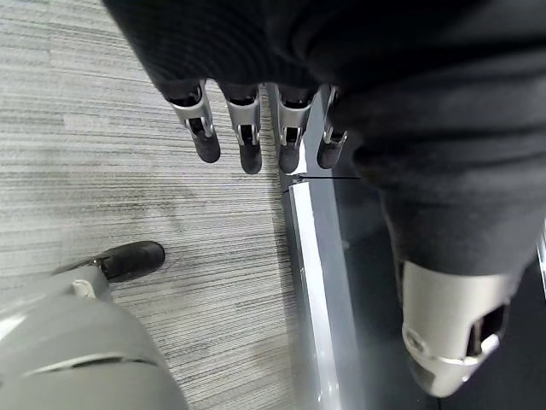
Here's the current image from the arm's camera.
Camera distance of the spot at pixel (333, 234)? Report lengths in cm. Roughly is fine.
53
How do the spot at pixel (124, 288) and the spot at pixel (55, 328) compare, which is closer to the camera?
spot at pixel (55, 328)
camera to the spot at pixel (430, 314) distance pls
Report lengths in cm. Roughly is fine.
7
